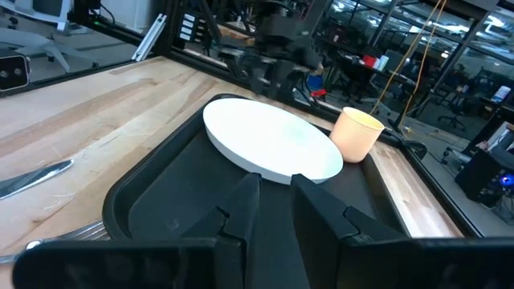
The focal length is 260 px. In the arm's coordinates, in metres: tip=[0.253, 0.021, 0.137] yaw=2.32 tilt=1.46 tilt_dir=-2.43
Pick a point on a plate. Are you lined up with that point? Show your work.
Plate: pixel (269, 138)
Spot straight below the gripper: below the image
Gap right in the image: about 0.055 m
Gap up in the image: about 0.351 m
Image right, in the arm's axes = (cos(yaw), sin(yaw)) = (cos(2.32), sin(2.32)) = (-0.681, 0.732)
Image up, in the arm's axes = (-sin(yaw), cos(yaw)) = (-0.732, -0.681)
Move = gap right * image right + gap up * image up = 0.055 * (-0.681, 0.732) + 0.351 * (-0.732, -0.681) = (-0.294, -0.199) m
New position = tip + move = (0.253, 0.021) + (-0.294, -0.199) = (-0.041, -0.178) m
Distance to move = sqrt((-0.294)^2 + (-0.199)^2) = 0.355 m
Lined up (within 0.02 m)? 0.355 >= 0.02, so no
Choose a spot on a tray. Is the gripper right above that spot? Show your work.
Tray: pixel (168, 200)
Spot straight below the gripper: below the image
Gap right in the image: about -0.069 m
Gap up in the image: about 0.138 m
Image right, in the arm's axes = (cos(yaw), sin(yaw)) = (cos(2.32), sin(2.32)) = (-0.681, 0.732)
Image up, in the arm's axes = (-sin(yaw), cos(yaw)) = (-0.732, -0.681)
Move = gap right * image right + gap up * image up = -0.069 * (-0.681, 0.732) + 0.138 * (-0.732, -0.681) = (-0.054, -0.144) m
New position = tip + move = (0.253, 0.021) + (-0.054, -0.144) = (0.199, -0.123) m
Distance to move = sqrt((-0.054)^2 + (-0.144)^2) = 0.154 m
Lined up (within 0.02 m)? 0.154 >= 0.02, so no
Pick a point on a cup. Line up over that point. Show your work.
Cup: pixel (356, 132)
Spot straight below the gripper: below the image
Gap right in the image: about 0.212 m
Gap up in the image: about 0.365 m
Image right, in the arm's axes = (cos(yaw), sin(yaw)) = (cos(2.32), sin(2.32)) = (-0.681, 0.732)
Image up, in the arm's axes = (-sin(yaw), cos(yaw)) = (-0.732, -0.681)
Move = gap right * image right + gap up * image up = 0.212 * (-0.681, 0.732) + 0.365 * (-0.732, -0.681) = (-0.412, -0.093) m
New position = tip + move = (0.253, 0.021) + (-0.412, -0.093) = (-0.159, -0.072) m
Distance to move = sqrt((-0.412)^2 + (-0.093)^2) = 0.422 m
Already lined up (within 0.02 m)? 0.422 >= 0.02, so no
